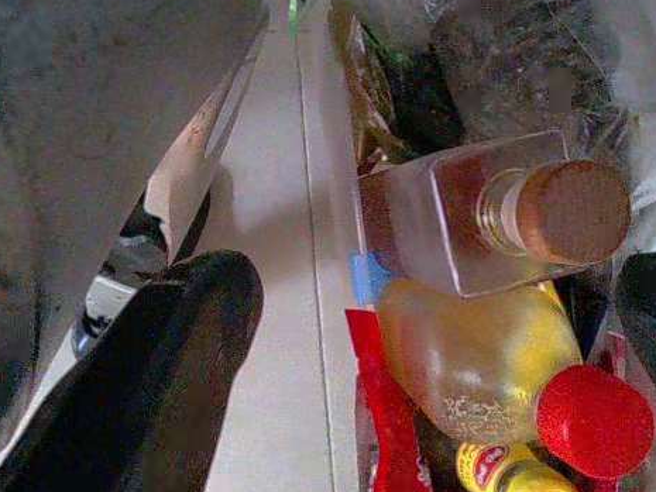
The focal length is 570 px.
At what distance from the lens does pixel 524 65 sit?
226mm

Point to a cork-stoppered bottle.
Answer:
(493, 226)

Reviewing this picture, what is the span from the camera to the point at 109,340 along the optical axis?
0.227 ft

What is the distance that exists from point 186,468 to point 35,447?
1.9 centimetres

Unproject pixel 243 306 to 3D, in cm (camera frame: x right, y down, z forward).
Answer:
(-1.4, 1.0, 9.5)

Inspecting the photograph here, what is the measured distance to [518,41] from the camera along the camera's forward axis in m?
0.23

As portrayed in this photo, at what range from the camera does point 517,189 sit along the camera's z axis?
0.410 feet

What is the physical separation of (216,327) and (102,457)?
0.03 meters

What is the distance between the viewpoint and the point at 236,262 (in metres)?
0.09

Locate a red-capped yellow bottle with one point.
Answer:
[493,368]

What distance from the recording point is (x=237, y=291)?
9.2 cm

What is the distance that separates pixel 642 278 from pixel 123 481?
86 mm

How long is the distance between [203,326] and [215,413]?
0.055 feet

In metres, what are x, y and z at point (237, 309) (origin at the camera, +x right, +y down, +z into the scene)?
(-0.014, 0.010, 0.092)

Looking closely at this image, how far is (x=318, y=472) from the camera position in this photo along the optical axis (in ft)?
2.21

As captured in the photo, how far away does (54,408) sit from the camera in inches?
2.52
